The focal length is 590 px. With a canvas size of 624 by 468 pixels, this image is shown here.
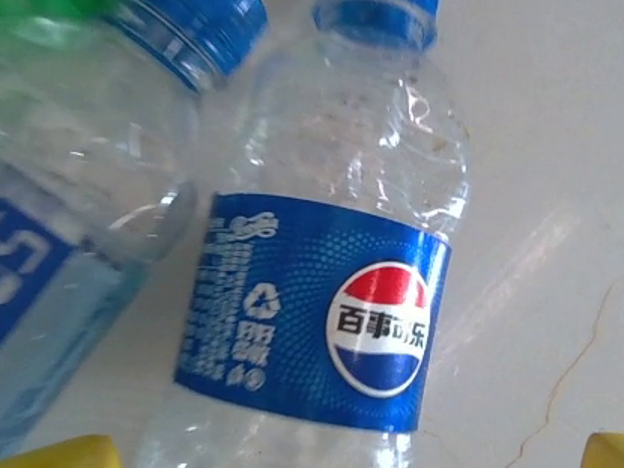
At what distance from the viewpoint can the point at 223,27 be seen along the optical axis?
124mm

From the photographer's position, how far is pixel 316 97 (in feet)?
0.428

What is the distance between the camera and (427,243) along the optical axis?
0.392 ft

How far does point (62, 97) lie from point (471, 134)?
11.3cm

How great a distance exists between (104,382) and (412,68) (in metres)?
0.113

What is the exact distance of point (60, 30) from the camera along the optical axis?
12.3 centimetres

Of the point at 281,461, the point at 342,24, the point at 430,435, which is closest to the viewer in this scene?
the point at 281,461

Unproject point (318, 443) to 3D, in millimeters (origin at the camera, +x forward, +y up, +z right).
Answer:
(111, -39, 1)

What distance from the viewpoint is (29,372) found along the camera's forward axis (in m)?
0.103

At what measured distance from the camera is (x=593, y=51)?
183 mm

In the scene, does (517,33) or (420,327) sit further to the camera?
(517,33)

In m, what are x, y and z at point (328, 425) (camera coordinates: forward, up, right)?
(0.110, -0.036, 0.003)

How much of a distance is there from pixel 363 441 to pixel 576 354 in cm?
10.3

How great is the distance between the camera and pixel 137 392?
0.159 meters

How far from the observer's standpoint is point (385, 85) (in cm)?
13.4

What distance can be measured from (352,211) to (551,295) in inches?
3.87

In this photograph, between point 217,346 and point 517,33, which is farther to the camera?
point 517,33
